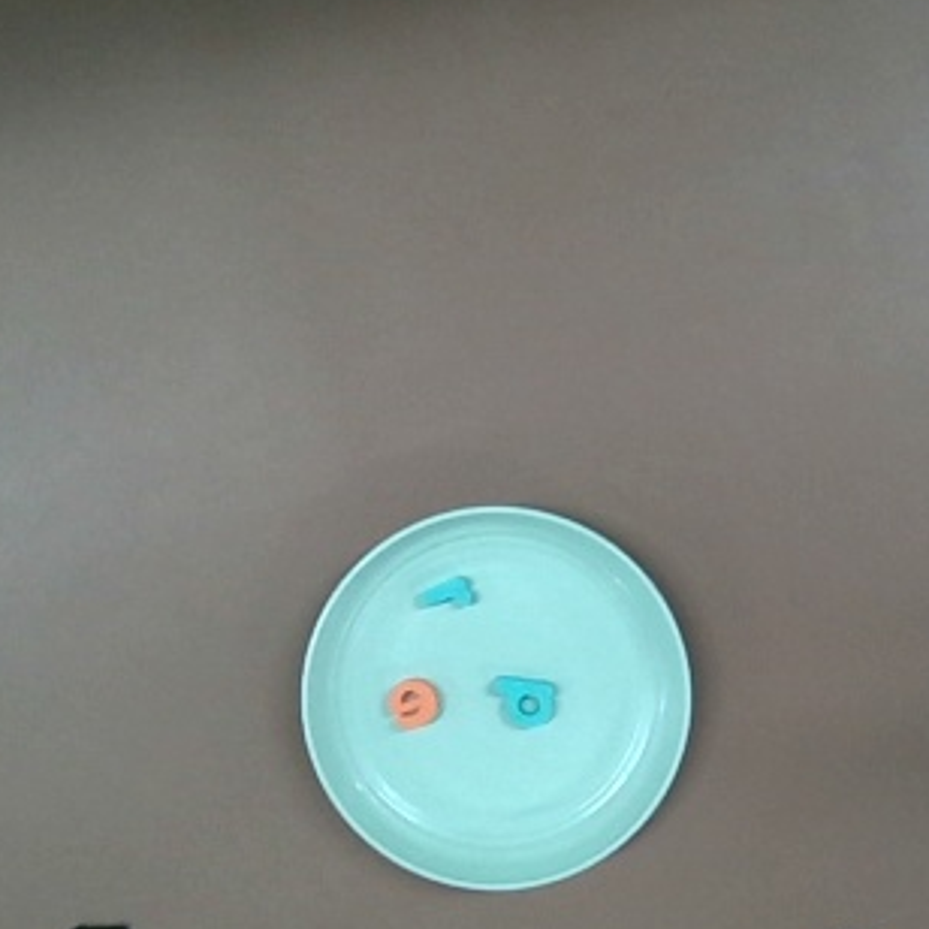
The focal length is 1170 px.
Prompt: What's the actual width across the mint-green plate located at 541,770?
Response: Approximately 20 centimeters.

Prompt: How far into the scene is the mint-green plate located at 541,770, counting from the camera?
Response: Approximately 62 centimeters.

